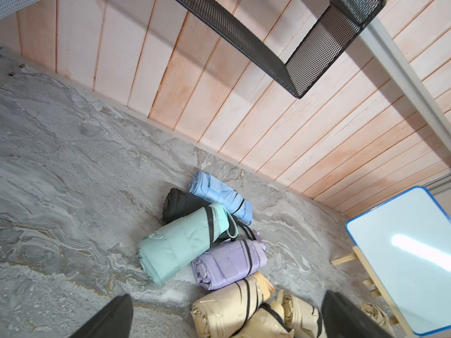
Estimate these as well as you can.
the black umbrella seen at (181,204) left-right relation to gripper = Left.
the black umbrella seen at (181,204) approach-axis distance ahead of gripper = 24.2 cm.
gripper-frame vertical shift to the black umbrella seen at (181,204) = Down by 10.1 cm.
